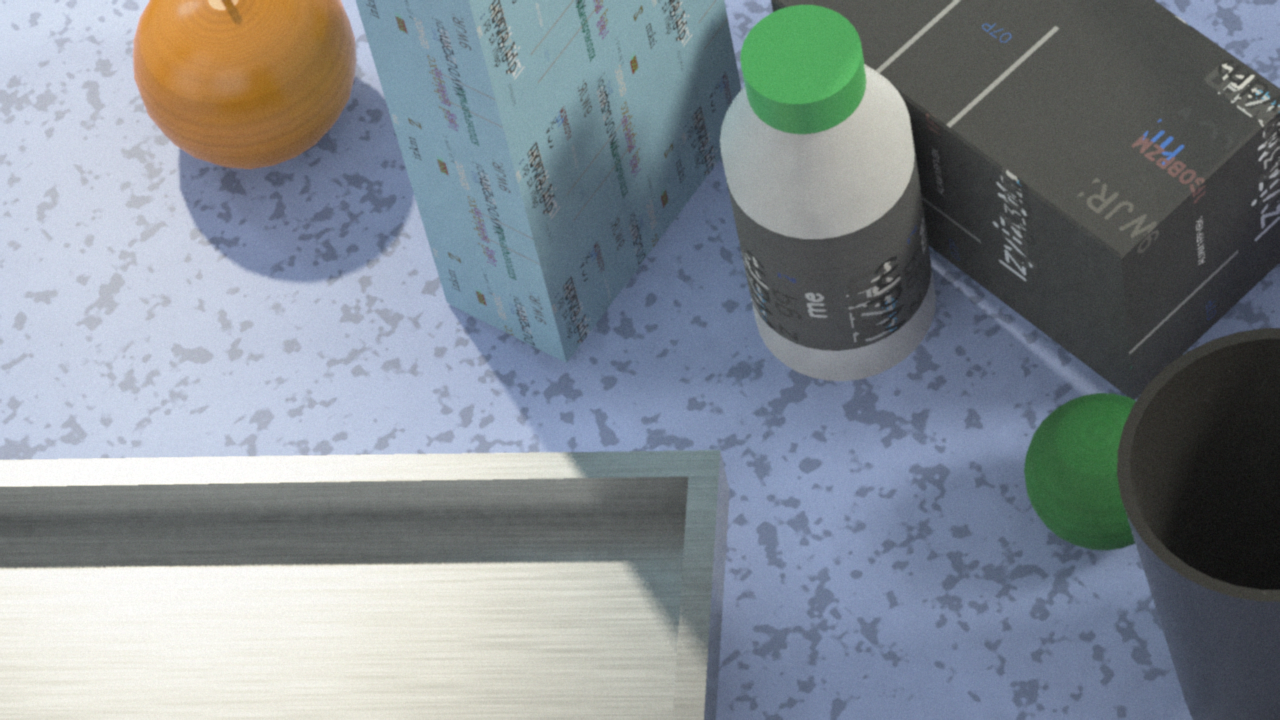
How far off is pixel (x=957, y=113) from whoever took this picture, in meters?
1.25
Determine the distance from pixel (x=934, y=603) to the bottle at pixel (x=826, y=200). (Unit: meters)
0.11
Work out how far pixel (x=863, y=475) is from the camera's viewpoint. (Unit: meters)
1.28
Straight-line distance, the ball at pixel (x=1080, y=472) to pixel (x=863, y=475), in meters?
0.07
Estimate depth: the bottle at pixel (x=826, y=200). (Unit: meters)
1.23
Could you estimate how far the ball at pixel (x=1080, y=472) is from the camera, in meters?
1.23
